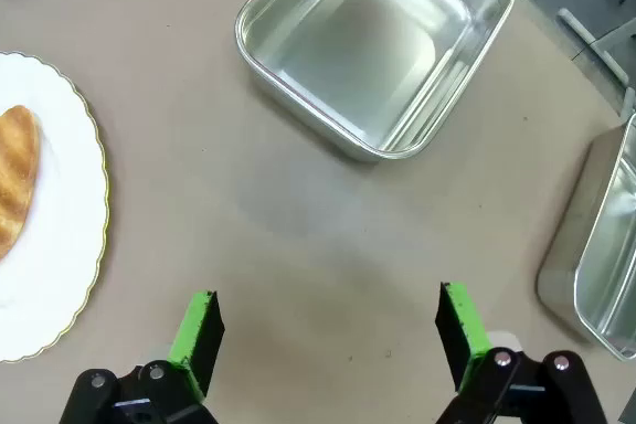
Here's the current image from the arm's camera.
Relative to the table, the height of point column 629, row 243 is 0.0 cm.
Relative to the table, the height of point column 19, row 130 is 2.3 cm.
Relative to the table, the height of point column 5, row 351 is 1.6 cm.
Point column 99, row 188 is 1.5 cm above the table.
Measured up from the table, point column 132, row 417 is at 15.5 cm.
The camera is 25.1 cm above the table.
